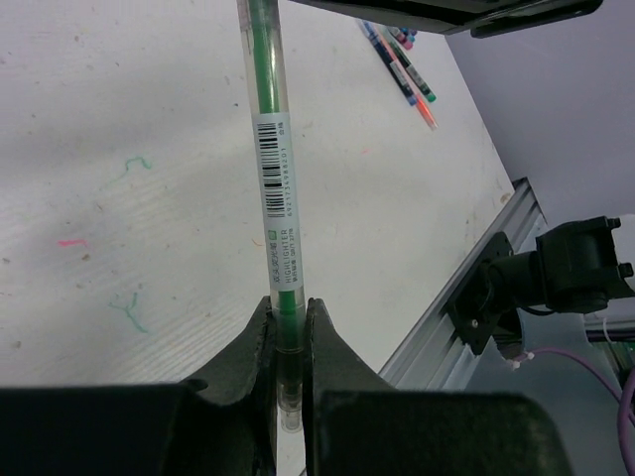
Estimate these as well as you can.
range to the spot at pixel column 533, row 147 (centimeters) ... 65.2
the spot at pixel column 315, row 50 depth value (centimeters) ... 38.1
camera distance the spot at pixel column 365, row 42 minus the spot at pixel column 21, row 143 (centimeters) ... 25.0
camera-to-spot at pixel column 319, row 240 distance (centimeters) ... 32.1
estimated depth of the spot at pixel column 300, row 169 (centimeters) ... 32.6
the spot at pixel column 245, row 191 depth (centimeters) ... 28.4
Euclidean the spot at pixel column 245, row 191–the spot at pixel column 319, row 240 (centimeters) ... 7.5
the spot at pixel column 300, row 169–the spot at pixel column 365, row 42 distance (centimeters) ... 22.1
